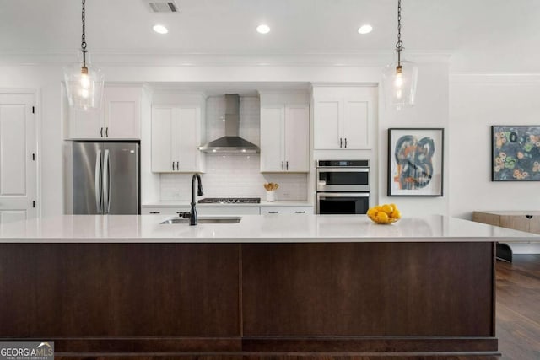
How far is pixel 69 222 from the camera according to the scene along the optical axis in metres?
2.33

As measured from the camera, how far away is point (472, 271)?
2.03 meters

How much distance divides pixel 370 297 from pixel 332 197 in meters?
2.03

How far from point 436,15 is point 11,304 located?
431cm

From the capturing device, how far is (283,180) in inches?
187

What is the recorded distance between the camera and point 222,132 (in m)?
4.77

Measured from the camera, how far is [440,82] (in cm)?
391

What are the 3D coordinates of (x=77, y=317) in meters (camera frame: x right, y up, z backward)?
(-1.28, -0.91, -2.02)

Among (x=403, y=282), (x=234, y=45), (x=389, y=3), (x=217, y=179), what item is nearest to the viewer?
(x=403, y=282)

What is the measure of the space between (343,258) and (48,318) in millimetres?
2001

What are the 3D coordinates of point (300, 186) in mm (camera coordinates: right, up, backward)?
(480, -105, -4746)

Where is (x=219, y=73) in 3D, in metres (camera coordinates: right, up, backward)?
(-0.66, 1.39, -3.98)

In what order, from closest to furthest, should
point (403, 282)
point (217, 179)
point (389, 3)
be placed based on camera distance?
point (403, 282) < point (389, 3) < point (217, 179)

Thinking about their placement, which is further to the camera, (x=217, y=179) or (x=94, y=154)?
(x=217, y=179)

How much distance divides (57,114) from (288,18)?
3134 millimetres

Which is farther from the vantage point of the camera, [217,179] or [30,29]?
[217,179]

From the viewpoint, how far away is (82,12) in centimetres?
282

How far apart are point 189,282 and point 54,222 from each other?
1.19 meters

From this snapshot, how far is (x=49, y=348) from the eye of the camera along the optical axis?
198cm

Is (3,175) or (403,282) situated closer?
(403,282)

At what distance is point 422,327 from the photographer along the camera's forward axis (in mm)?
2039

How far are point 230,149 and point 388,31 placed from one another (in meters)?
2.43

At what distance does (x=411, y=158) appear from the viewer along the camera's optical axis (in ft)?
12.9
